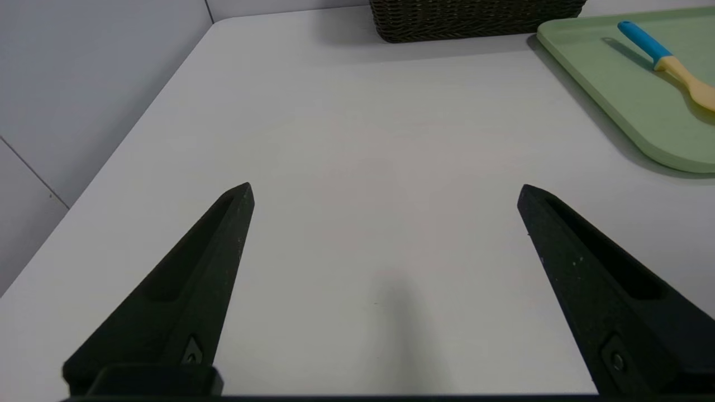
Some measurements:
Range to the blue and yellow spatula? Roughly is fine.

329 millimetres

